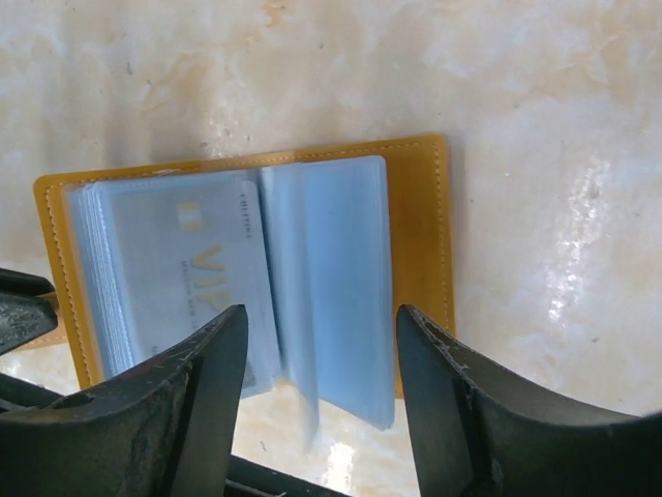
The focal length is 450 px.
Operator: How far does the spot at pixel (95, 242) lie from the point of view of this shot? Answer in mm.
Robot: 150mm.
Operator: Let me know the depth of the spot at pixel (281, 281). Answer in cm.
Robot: 17.3cm.
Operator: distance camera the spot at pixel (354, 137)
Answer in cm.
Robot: 17.4cm.
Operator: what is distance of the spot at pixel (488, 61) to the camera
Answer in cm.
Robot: 15.6cm.
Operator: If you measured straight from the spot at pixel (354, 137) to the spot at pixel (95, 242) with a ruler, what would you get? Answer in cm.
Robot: 10.0cm.
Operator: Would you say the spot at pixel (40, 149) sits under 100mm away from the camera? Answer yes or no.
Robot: No.
